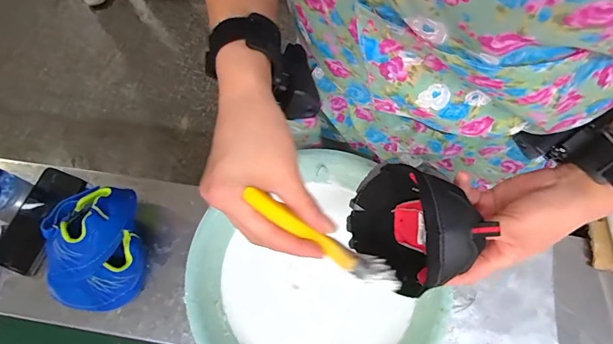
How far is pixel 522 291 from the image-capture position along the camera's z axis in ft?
1.713

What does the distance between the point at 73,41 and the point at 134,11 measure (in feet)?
0.942

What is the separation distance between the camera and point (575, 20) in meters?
0.156

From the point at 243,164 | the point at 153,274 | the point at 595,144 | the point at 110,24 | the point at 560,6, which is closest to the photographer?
the point at 560,6

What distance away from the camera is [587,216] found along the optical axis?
30.5cm

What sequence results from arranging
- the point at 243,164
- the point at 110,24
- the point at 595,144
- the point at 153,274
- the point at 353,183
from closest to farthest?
1. the point at 243,164
2. the point at 595,144
3. the point at 353,183
4. the point at 153,274
5. the point at 110,24

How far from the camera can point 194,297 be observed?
1.458 feet

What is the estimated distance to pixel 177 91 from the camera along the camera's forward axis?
1.509 meters

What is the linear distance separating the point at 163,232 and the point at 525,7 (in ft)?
1.857

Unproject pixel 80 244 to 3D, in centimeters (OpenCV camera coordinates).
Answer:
(-28.4, 9.2, 47.2)

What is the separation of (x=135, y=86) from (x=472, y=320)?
4.858ft

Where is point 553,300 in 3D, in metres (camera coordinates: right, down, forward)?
(0.345, 0.180, 0.522)

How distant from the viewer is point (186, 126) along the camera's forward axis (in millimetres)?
1450

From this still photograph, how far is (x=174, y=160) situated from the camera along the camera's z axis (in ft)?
4.598

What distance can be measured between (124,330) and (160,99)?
1.130m

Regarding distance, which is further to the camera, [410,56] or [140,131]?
[140,131]

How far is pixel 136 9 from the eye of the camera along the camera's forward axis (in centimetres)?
167.1

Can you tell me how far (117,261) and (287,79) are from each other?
0.385 metres

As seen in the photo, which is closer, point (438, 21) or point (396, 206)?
point (438, 21)

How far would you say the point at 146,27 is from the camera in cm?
164.0

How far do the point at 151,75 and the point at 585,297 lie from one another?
1.561 meters

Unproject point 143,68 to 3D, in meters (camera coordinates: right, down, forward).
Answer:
(-0.682, -0.431, 1.565)

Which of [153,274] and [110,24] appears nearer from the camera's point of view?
[153,274]
